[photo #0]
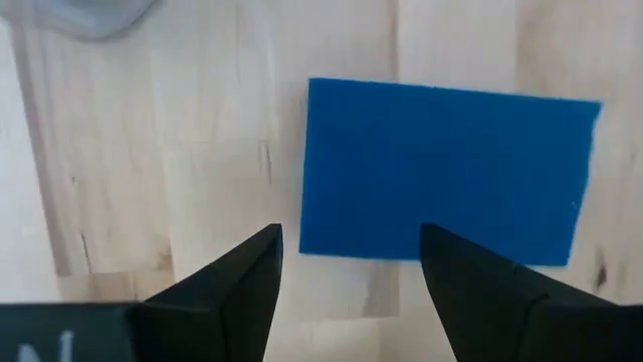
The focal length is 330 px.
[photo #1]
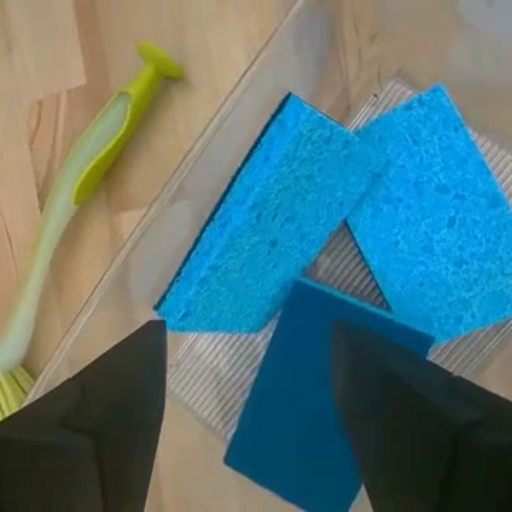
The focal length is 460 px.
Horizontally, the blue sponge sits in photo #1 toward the right.
